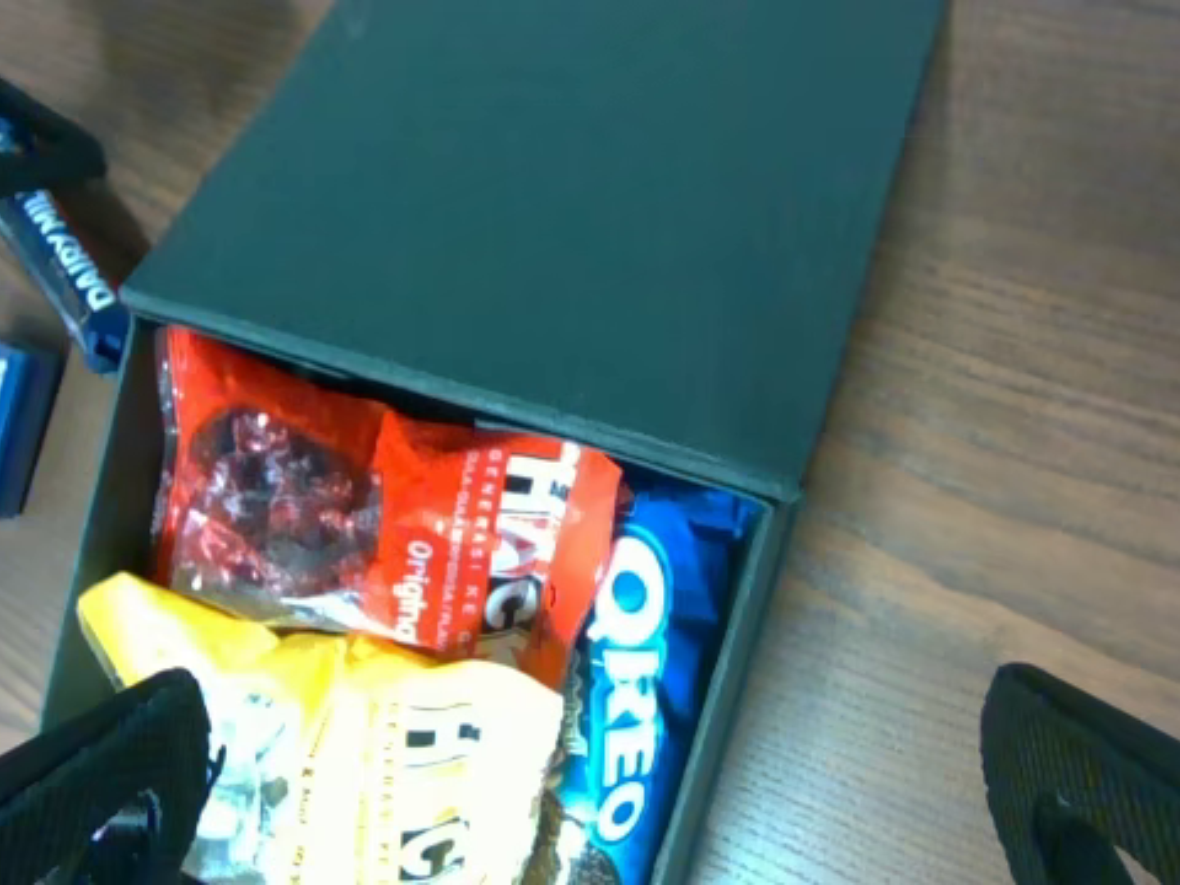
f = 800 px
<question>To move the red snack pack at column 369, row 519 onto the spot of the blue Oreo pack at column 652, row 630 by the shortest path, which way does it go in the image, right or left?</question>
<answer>Right</answer>
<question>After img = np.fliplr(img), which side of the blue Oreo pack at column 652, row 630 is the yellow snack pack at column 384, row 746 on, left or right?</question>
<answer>Right</answer>
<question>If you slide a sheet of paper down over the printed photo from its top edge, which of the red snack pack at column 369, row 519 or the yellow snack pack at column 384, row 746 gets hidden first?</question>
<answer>The red snack pack</answer>
